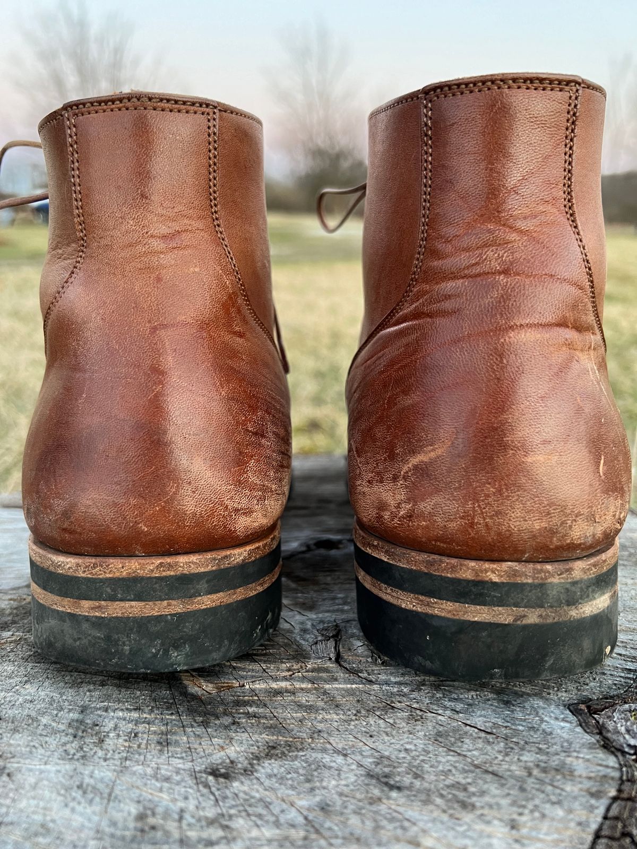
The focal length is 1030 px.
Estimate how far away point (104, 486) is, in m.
0.280
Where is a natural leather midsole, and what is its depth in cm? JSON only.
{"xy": [488, 565], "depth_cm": 27.3}
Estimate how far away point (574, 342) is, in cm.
28.4
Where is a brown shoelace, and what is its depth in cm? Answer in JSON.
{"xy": [350, 210], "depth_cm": 40.0}
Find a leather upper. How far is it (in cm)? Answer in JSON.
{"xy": [155, 334], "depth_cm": 28.7}
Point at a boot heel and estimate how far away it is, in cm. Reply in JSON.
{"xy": [487, 612], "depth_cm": 27.4}
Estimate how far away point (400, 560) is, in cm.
28.5
